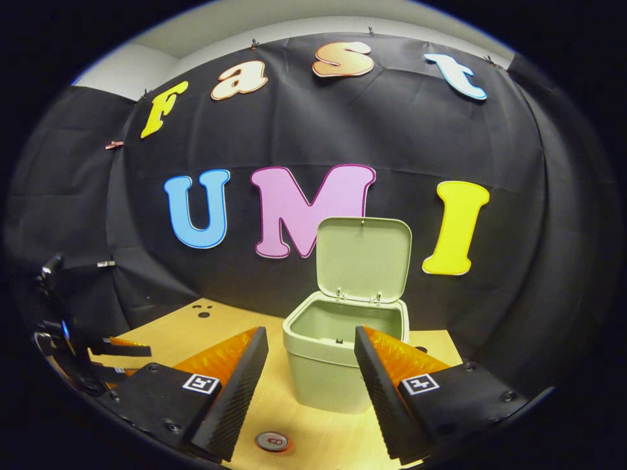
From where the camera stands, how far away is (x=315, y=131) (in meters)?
0.50

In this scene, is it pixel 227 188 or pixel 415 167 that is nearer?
pixel 415 167

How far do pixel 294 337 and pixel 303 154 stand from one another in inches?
19.04

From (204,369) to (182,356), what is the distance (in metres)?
0.59

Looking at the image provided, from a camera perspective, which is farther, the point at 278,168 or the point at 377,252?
the point at 278,168

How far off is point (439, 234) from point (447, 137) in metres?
0.30

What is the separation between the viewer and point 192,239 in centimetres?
66.6

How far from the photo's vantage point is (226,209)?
2.027 feet

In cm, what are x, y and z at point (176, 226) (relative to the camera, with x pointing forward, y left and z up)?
(65.2, 50.1, 4.1)

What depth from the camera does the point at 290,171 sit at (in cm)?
54.1

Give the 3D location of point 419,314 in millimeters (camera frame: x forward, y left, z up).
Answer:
(575, -348, -292)

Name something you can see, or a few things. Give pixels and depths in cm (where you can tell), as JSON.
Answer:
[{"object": "lid", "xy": [362, 258], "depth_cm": 40.4}, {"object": "can", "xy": [274, 441]}, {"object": "bin", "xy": [328, 372], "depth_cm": 24.8}]

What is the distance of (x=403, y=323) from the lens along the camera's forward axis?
0.979 feet

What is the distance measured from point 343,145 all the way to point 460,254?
1.509ft

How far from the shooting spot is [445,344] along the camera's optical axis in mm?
499

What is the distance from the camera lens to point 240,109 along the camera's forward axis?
0.53 meters

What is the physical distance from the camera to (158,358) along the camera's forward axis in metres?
0.38

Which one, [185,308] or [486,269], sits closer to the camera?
[486,269]
